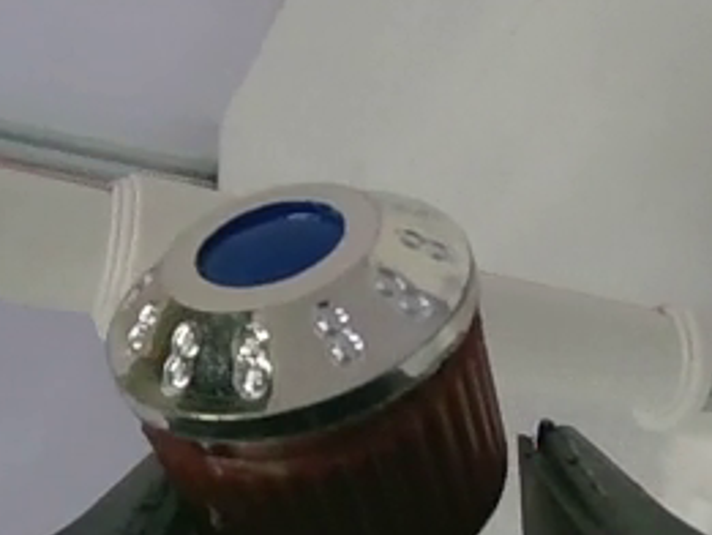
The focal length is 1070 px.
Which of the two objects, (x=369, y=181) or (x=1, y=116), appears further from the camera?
(x=1, y=116)

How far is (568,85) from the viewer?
41.8 cm

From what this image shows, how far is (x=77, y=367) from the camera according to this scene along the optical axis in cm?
86.6

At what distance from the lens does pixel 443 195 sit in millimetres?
505

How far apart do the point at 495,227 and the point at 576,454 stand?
335mm

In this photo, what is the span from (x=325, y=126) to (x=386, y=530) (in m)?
0.58

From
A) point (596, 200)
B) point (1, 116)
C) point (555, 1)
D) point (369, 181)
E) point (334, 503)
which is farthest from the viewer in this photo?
point (1, 116)

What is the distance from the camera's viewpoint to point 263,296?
0.364ft

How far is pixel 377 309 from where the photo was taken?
10.8 cm

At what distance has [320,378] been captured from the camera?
0.10m

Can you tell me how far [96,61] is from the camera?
0.85 m

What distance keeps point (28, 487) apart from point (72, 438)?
0.05 m

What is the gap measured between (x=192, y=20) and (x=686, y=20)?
20.71 inches

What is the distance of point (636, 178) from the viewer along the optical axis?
0.37m

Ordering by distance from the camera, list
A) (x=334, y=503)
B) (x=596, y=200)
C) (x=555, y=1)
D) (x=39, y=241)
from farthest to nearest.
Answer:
1. (x=555, y=1)
2. (x=596, y=200)
3. (x=39, y=241)
4. (x=334, y=503)

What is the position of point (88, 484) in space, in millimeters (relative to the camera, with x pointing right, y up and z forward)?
(-208, -168, 823)

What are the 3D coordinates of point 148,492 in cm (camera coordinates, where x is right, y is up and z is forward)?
(-2.2, -2.4, 11.2)

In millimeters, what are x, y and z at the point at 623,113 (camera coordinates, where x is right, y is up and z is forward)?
(96, 56, 381)

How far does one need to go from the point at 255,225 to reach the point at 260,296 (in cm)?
1.8

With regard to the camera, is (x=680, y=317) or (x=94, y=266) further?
(x=680, y=317)

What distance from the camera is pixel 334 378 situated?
103mm

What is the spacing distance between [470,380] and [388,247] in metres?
0.02

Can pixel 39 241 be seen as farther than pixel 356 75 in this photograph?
No
